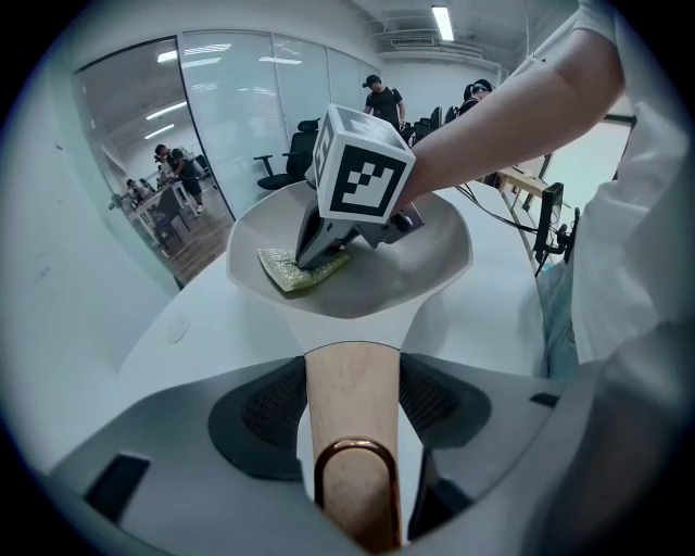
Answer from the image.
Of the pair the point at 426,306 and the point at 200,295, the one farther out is the point at 200,295.
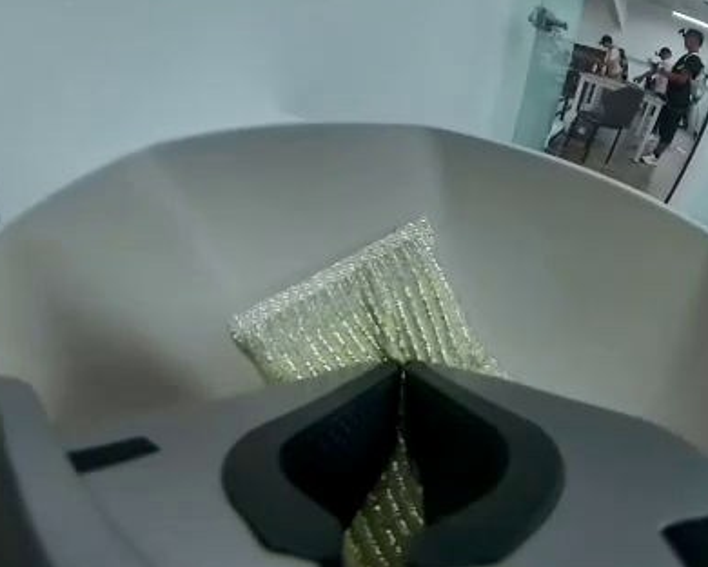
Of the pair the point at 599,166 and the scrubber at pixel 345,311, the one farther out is the point at 599,166.
